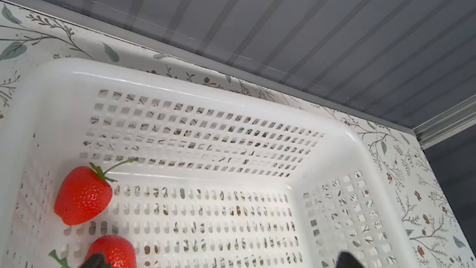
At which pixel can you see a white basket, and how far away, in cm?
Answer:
(66, 76), 21.2 centimetres
